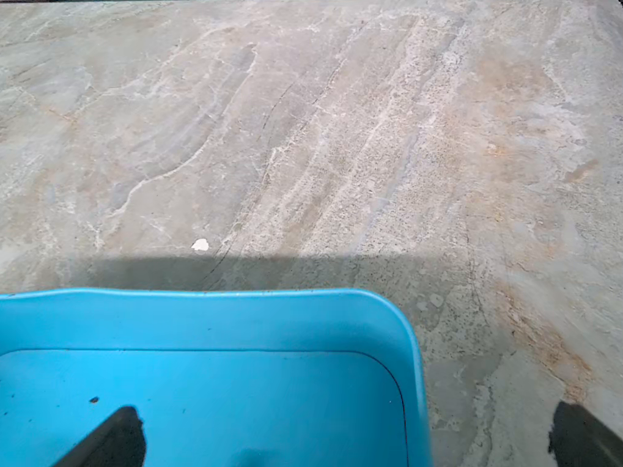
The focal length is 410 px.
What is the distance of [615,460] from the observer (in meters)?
0.074

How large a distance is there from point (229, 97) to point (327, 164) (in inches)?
3.74

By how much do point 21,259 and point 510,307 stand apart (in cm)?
24.5

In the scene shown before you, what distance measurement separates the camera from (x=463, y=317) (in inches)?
7.40

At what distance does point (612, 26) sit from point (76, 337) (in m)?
0.412

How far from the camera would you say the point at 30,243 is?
0.767ft

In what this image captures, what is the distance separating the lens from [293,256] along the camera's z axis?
21.4 centimetres

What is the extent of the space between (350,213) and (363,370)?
0.080 metres

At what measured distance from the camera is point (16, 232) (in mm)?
239

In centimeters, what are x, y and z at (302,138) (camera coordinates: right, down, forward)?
(-0.4, -5.8, 26.1)

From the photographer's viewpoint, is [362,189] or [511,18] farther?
[511,18]

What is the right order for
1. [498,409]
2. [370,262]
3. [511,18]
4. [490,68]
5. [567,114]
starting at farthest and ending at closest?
[511,18], [490,68], [567,114], [370,262], [498,409]

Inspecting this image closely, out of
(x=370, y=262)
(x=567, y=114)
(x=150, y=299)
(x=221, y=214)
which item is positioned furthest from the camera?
(x=567, y=114)

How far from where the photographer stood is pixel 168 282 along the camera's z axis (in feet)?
0.697

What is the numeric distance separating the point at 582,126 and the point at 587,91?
1.49 inches

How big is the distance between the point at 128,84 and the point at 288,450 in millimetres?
261

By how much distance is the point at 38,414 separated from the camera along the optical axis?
181 millimetres

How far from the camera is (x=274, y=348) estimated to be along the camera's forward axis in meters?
0.184

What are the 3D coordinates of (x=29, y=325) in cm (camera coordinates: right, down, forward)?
(-10.6, 3.1, 16.9)

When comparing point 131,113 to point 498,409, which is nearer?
point 498,409

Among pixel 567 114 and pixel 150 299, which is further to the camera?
pixel 567 114

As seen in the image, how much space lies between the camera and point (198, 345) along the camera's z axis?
18.4cm

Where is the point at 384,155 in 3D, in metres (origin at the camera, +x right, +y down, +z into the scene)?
(0.046, -0.045, 0.247)
